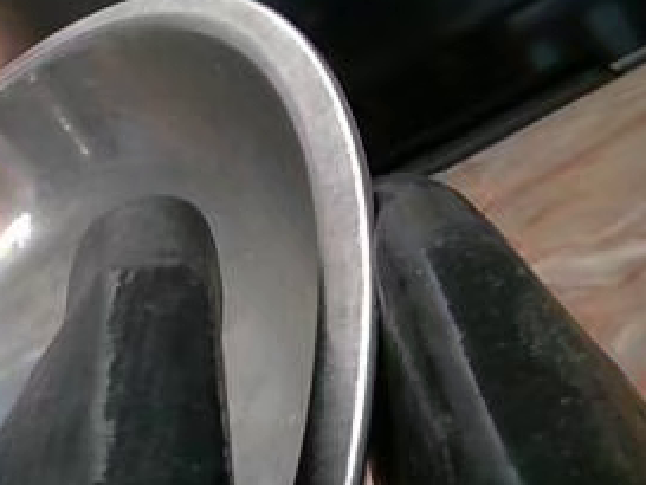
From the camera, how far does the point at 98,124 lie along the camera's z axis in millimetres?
175

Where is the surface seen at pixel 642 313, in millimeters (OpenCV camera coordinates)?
(166, 38, 525)

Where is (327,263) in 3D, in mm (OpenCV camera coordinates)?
(0, 2, 87)

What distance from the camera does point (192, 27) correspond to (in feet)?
0.462

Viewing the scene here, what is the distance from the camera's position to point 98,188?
182 millimetres

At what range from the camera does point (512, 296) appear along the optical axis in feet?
0.253

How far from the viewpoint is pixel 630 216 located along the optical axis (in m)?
0.651

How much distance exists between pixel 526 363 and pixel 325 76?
0.052m

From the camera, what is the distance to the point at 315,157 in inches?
3.92

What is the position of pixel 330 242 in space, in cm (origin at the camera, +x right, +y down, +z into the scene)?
(0.0, 0.0, 8.8)

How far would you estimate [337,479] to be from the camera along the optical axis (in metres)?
0.071

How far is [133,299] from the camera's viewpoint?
77mm

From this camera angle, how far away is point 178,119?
0.507ft
